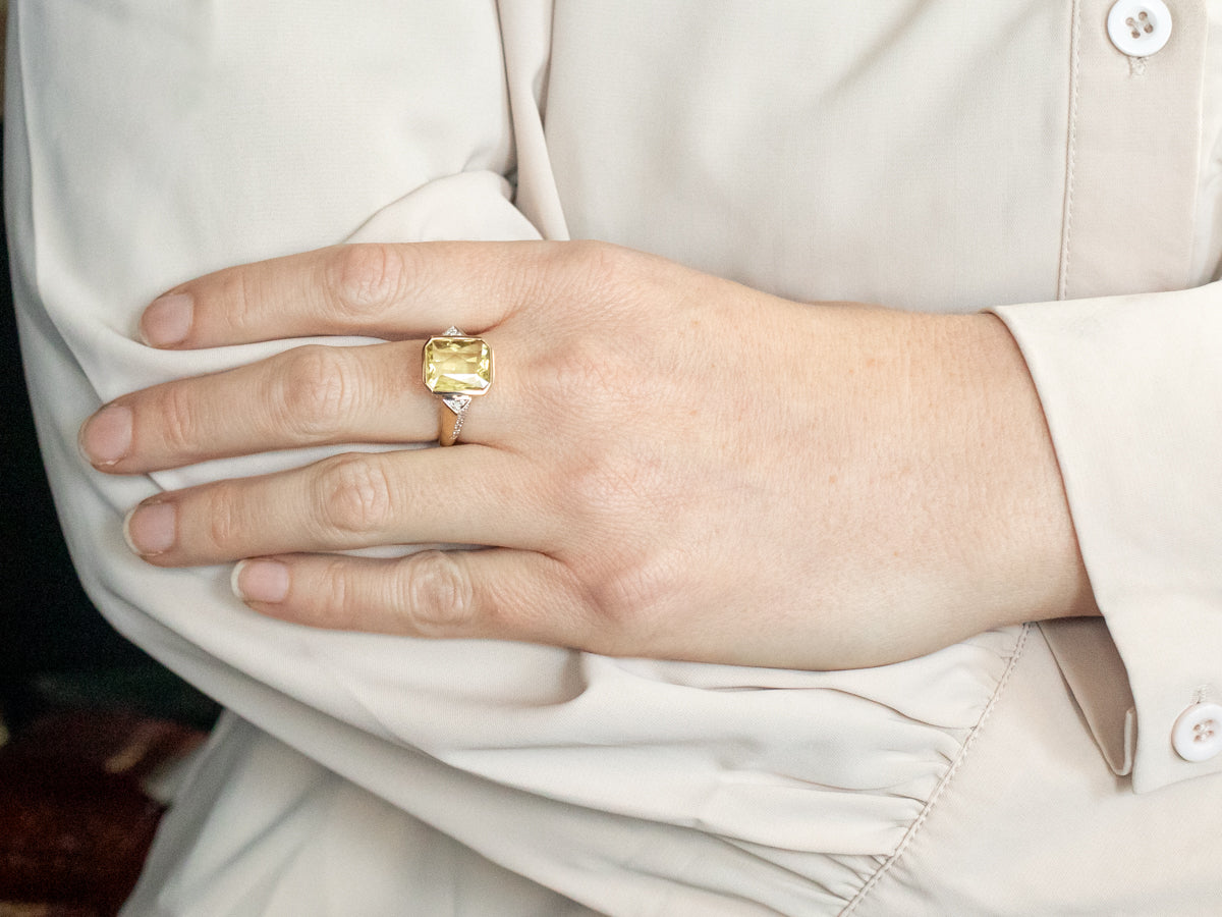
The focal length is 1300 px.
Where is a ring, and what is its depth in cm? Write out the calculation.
Location: (456, 378)
Endpoints: (448, 445), (460, 331)
Apparent size = √((460 − 448)² + (445 − 331)²) = 115 px
Actual size ≈ 2.1 cm
Depth = focal length × actual size / apparent size = 1300 × 2.1 / 115 = 23.7 cm
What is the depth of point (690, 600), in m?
0.243
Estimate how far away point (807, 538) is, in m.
0.247
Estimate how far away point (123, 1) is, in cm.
25.3
